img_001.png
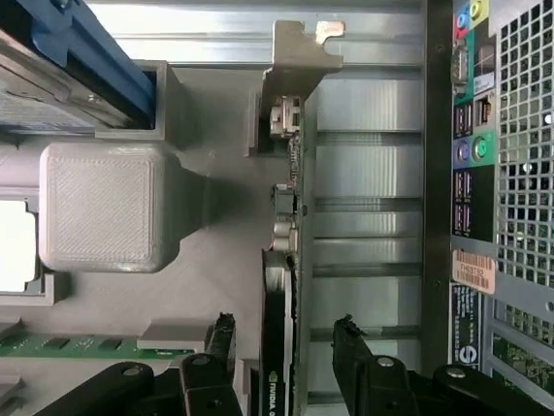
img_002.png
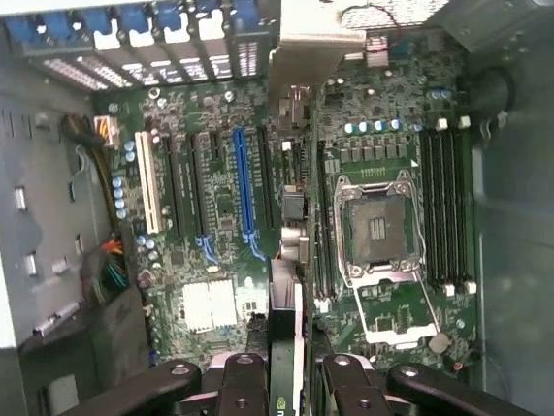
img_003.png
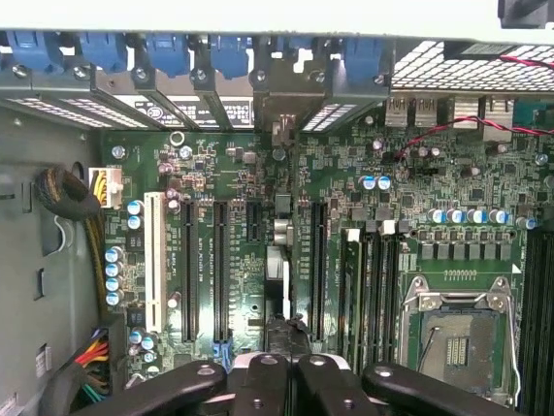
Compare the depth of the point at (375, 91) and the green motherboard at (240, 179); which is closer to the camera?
point at (375, 91)
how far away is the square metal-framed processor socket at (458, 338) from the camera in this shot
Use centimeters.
25.5
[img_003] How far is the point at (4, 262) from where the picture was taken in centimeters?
15.6
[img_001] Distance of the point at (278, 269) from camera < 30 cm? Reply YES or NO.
YES.
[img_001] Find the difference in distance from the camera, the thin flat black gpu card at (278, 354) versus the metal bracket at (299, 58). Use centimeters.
4.8
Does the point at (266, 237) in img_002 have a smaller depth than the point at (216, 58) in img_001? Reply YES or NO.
NO.
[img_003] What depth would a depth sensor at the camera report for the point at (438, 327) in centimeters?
25.3
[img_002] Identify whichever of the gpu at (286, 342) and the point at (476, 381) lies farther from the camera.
point at (476, 381)
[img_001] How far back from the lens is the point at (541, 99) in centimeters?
15.1
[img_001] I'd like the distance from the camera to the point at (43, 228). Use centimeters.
8.1
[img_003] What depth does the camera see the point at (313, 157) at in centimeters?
24.3
